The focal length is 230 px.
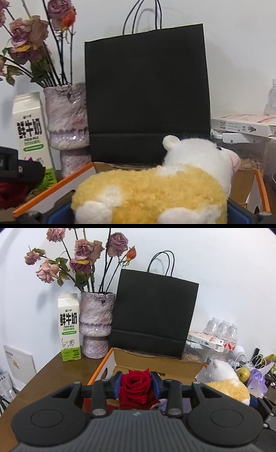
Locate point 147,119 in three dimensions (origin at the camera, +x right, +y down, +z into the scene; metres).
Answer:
(0.019, 0.015, 0.446)

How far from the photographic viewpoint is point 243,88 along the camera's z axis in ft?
1.581

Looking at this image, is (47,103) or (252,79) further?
(47,103)

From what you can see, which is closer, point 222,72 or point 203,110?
point 203,110

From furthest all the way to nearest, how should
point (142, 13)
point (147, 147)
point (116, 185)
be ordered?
point (142, 13), point (147, 147), point (116, 185)

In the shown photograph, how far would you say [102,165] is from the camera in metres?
0.467

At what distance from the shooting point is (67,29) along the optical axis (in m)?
0.359

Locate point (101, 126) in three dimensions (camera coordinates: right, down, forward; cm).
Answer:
(-7.6, 3.1, 48.4)

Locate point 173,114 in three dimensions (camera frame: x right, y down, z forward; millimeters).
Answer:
(66, 4, 424)

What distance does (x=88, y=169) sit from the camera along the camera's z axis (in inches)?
17.81

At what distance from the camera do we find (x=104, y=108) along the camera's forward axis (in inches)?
18.75

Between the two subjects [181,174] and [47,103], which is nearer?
[181,174]

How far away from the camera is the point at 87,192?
10.9 cm

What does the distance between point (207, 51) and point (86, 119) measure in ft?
1.022

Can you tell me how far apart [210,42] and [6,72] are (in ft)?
1.545

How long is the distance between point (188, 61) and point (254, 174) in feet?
0.750

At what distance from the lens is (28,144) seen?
19.77 inches

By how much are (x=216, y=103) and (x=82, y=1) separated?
0.448 meters

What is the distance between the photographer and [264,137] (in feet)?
1.183

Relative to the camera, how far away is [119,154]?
0.475m

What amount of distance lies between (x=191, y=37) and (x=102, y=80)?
0.636 ft

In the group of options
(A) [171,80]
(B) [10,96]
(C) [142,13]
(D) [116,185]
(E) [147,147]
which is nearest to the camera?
(D) [116,185]

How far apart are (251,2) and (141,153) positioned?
0.421 m
